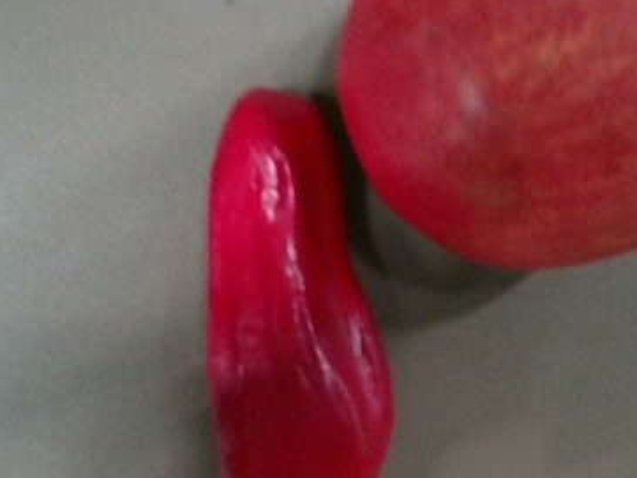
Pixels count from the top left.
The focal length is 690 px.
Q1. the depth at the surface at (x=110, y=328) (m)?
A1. ~0.173 metres

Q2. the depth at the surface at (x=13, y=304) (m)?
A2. ~0.170 metres

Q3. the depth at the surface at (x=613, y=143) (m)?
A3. ~0.106 metres

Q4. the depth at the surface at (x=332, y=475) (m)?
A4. ~0.142 metres

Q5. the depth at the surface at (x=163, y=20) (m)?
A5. ~0.166 metres

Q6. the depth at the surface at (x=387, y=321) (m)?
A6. ~0.177 metres

